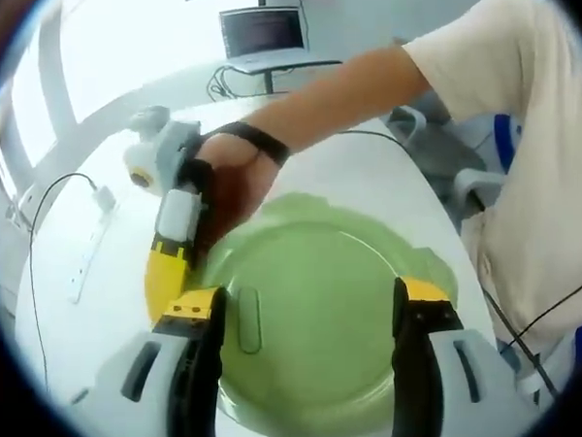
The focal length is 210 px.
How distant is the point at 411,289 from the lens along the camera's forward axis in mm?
93

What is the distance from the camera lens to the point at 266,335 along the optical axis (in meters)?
0.111

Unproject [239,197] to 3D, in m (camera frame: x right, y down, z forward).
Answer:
(-0.046, -0.018, 0.176)

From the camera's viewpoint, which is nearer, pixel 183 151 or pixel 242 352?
pixel 242 352

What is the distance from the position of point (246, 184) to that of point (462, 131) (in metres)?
1.277

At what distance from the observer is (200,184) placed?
13.4cm

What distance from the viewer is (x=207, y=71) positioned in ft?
2.908

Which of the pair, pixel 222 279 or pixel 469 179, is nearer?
pixel 222 279

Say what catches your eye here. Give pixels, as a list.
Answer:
- white desk [75,303]

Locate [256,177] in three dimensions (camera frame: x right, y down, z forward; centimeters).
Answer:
(-3.1, -3.7, 18.1)

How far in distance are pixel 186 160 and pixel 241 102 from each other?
59.7cm

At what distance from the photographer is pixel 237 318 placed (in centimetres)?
11.7

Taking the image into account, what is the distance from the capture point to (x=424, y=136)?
826 millimetres

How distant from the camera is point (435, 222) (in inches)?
8.75

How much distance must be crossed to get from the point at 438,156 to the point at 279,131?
35.69 inches

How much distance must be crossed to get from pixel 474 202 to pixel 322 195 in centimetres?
46.4

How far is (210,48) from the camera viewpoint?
78.2 centimetres

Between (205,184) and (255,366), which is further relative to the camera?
(205,184)
